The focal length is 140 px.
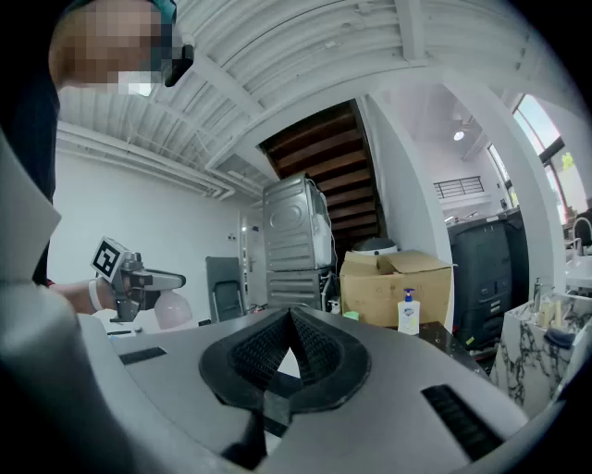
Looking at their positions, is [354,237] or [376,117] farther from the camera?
[354,237]

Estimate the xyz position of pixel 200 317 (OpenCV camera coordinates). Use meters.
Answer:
(-1.430, 1.202, 1.681)

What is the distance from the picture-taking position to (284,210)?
1.21 meters

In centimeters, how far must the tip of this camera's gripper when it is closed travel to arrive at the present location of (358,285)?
63.4

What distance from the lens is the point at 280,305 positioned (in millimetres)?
1116

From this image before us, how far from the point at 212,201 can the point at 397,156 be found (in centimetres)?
271.1

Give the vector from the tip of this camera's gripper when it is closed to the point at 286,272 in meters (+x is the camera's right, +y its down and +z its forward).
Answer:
(-0.073, 0.245, 1.030)

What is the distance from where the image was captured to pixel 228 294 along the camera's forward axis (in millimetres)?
2031

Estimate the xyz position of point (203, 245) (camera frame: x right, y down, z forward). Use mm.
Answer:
(-1486, 147, 2022)

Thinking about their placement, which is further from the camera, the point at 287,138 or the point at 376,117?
the point at 287,138

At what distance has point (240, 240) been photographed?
2.65 m

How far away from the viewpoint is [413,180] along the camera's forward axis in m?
0.78

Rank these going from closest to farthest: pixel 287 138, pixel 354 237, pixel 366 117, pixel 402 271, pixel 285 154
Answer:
pixel 402 271 < pixel 366 117 < pixel 287 138 < pixel 285 154 < pixel 354 237

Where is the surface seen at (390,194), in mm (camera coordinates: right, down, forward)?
(1177, -520, 1504)

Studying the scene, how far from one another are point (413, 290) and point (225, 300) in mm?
2334

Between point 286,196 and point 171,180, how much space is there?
1.82m

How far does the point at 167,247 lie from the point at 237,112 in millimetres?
1944

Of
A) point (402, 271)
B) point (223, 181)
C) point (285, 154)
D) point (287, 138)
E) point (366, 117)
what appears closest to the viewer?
point (402, 271)

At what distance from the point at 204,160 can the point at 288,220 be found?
70.17 inches

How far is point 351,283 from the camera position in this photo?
64.7 cm

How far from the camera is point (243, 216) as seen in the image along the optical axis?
2.80 meters

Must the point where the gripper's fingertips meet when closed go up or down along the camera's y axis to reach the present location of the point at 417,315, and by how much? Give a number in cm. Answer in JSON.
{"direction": "down", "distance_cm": 26.2}

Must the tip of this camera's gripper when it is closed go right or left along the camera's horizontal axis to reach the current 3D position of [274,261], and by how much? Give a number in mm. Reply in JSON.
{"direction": "left", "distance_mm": 182}

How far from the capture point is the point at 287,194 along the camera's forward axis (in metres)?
1.22

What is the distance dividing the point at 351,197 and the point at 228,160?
1.96 metres

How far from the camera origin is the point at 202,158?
1724 millimetres

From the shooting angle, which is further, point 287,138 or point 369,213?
point 369,213
